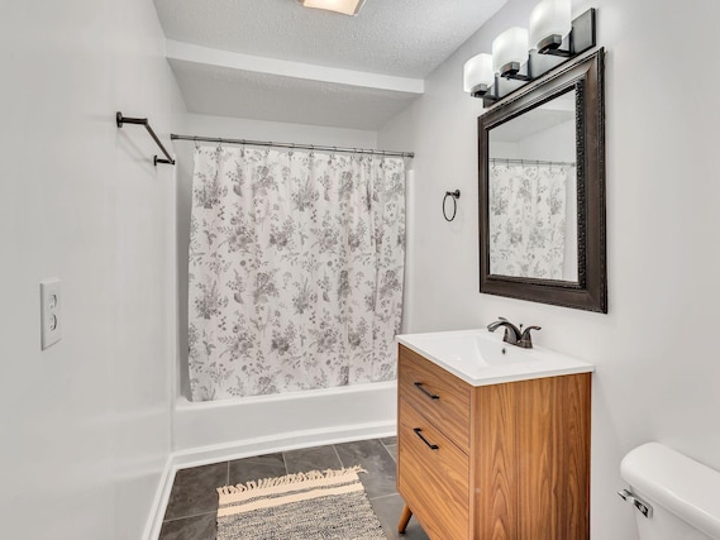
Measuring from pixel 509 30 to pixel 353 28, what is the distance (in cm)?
80

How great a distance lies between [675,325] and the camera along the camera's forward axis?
1.04 m

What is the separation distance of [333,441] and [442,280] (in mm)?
1248

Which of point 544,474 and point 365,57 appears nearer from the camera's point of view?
point 544,474

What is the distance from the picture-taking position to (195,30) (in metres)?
1.93

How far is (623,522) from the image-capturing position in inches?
46.5

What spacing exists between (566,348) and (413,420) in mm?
657

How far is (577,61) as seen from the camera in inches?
52.2

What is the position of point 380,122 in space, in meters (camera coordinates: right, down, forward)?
(0.17, -1.23, 3.11)

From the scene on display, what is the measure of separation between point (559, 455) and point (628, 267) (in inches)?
26.0

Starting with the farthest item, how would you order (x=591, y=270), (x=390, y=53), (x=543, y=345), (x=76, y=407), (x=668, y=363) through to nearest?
(x=390, y=53) > (x=543, y=345) > (x=591, y=270) > (x=668, y=363) > (x=76, y=407)

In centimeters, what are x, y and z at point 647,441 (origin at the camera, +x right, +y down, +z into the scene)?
(86, 52, 112)

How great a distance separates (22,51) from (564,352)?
1712 millimetres

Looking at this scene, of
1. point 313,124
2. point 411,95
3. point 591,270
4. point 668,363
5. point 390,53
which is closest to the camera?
point 668,363

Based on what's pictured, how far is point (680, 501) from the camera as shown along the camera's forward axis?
2.73 ft

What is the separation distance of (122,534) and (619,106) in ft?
7.01

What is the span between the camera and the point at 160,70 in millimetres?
1884

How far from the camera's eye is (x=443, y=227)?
7.49 ft

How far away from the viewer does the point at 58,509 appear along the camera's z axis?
2.57 ft

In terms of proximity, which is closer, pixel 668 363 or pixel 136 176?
pixel 668 363

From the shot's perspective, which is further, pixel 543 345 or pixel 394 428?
pixel 394 428

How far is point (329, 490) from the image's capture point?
6.30 feet

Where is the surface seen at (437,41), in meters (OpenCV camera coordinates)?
(0.42, -1.23, 2.02)
